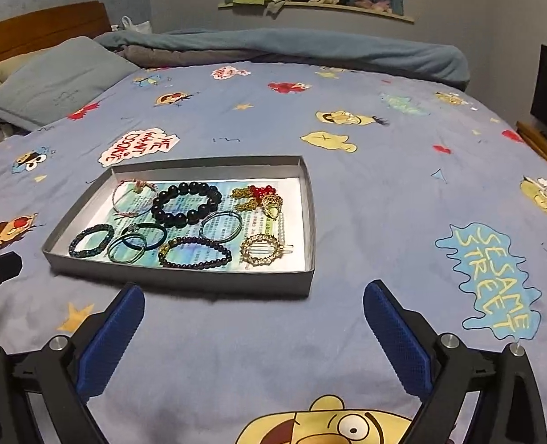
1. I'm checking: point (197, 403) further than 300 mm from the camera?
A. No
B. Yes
A. No
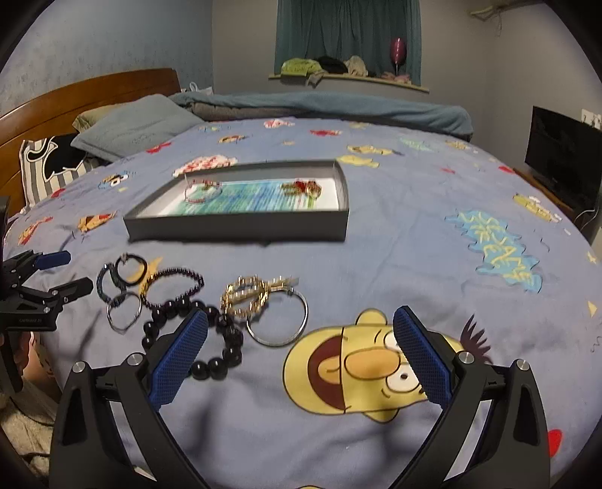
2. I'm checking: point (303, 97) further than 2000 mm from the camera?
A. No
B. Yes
A. No
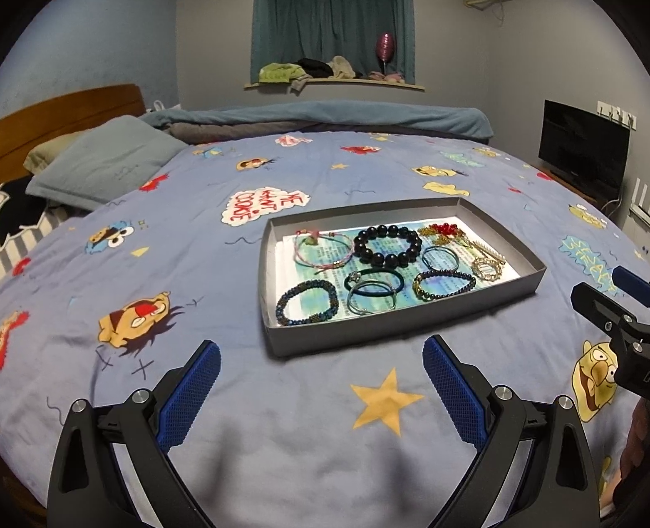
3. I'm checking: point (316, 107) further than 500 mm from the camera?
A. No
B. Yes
B. Yes
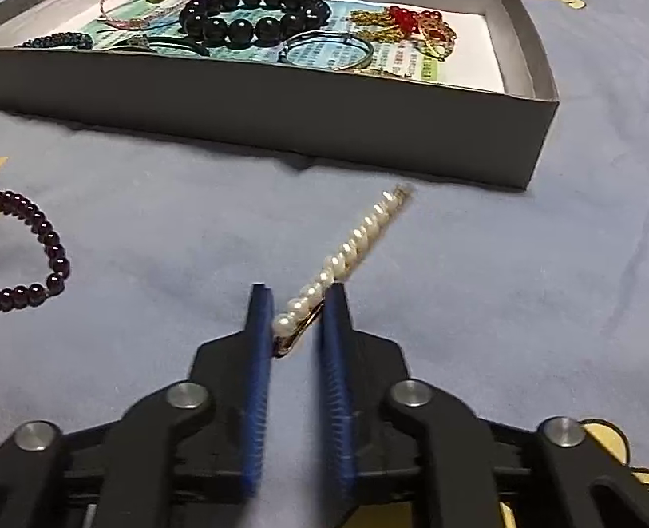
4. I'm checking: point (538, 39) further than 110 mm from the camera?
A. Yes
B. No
A. Yes
